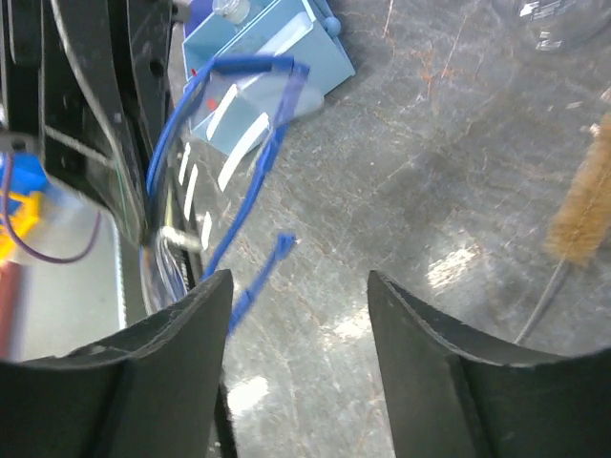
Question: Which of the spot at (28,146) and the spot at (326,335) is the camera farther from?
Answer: spot at (326,335)

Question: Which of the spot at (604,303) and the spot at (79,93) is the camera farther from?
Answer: spot at (604,303)

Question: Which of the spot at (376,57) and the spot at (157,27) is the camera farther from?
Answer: spot at (376,57)

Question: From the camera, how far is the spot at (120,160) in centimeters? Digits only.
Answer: 15

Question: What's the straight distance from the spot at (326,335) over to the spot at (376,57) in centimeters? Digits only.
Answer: 27

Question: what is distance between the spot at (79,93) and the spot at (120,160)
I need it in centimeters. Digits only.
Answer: 5

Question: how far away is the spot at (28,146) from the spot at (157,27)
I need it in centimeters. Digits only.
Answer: 9

